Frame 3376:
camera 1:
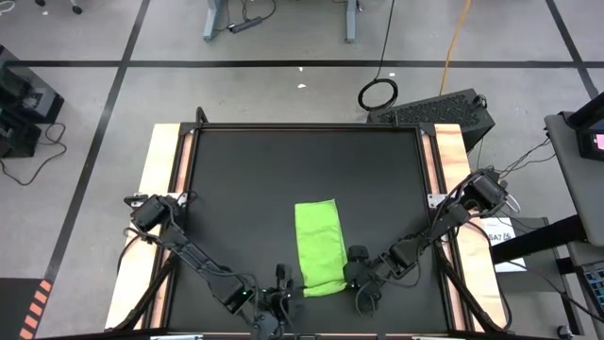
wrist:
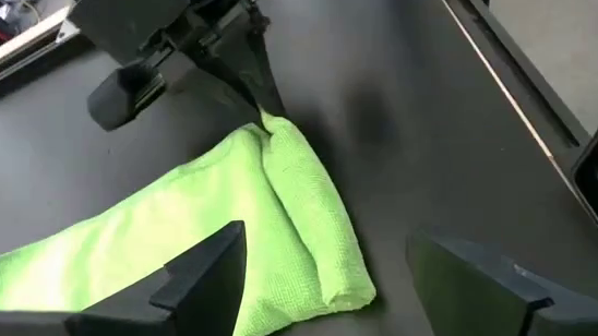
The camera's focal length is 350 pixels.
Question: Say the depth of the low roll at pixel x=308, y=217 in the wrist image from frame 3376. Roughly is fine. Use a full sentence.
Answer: The low roll at pixel x=308, y=217 in the wrist image from frame 3376 sits 210 mm from the camera.

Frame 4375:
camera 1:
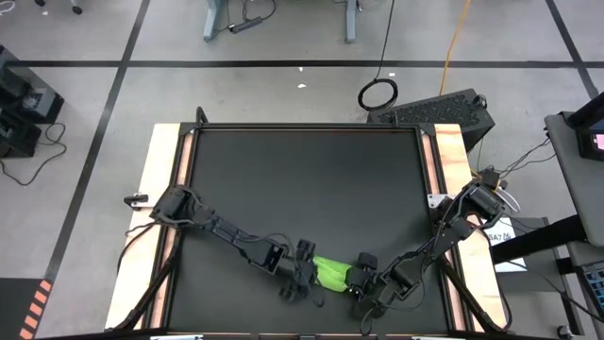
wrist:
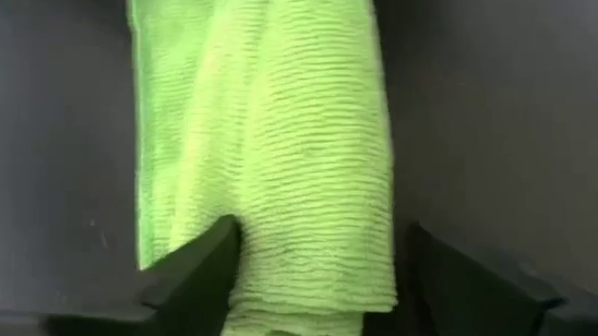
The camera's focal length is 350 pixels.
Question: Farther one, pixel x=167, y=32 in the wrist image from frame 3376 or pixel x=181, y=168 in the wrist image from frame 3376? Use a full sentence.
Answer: Depth comparison of pixel x=167, y=32 in the wrist image from frame 3376 and pixel x=181, y=168 in the wrist image from frame 3376: the farther is pixel x=181, y=168 in the wrist image from frame 3376.

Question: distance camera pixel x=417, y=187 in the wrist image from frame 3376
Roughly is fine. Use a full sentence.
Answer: Pixel x=417, y=187 in the wrist image from frame 3376 is at a depth of 207 mm.

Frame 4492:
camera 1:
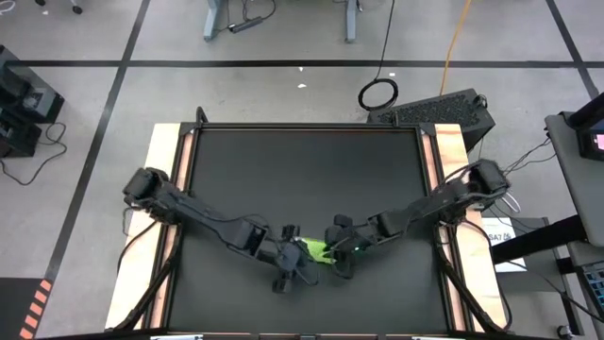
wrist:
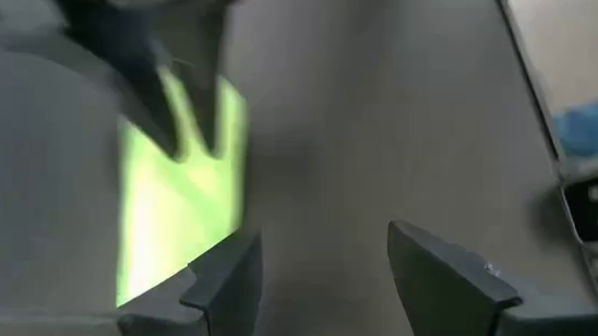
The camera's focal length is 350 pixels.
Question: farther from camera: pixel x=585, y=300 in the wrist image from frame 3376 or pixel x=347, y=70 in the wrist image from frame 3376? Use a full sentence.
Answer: When pixel x=585, y=300 in the wrist image from frame 3376 and pixel x=347, y=70 in the wrist image from frame 3376 are compared by camera distance, the farther is pixel x=347, y=70 in the wrist image from frame 3376.

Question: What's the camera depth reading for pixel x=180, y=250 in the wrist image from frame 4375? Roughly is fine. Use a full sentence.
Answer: The scene depth at pixel x=180, y=250 in the wrist image from frame 4375 is 81 mm.

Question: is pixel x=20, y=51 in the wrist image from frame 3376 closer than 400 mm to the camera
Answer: no

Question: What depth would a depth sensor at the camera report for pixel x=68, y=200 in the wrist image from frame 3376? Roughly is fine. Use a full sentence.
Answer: The z-distance from the camera to pixel x=68, y=200 in the wrist image from frame 3376 is 337 mm.

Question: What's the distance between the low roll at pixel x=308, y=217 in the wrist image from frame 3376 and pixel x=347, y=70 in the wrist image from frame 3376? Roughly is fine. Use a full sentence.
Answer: The distance from the low roll at pixel x=308, y=217 in the wrist image from frame 3376 to pixel x=347, y=70 in the wrist image from frame 3376 is 130 mm.

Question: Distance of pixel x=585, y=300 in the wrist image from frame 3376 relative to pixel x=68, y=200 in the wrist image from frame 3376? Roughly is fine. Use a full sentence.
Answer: The real-world distance between pixel x=68, y=200 in the wrist image from frame 3376 and pixel x=585, y=300 in the wrist image from frame 3376 is approximately 389 mm.

